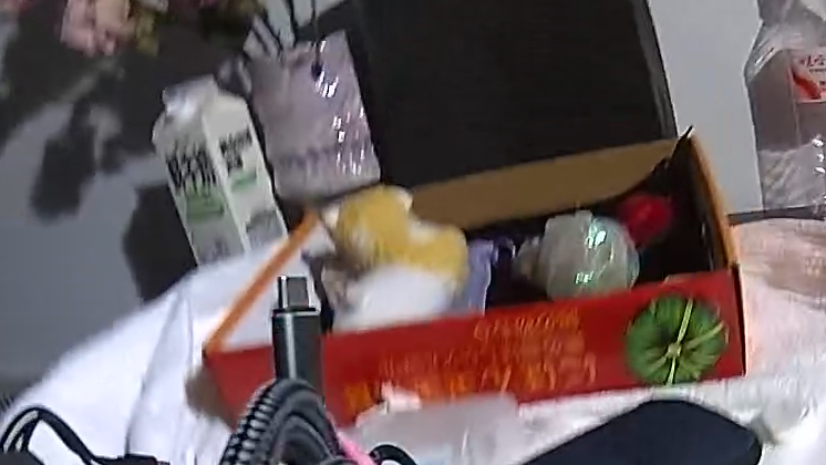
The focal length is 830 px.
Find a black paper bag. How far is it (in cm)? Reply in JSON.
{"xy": [502, 24], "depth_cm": 63.4}
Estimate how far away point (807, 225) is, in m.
0.467
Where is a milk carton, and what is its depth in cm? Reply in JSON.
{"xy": [207, 138], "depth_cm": 76.0}
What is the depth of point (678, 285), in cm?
38.8
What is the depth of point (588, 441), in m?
0.346
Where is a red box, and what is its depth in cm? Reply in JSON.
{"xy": [545, 349], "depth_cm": 43.6}
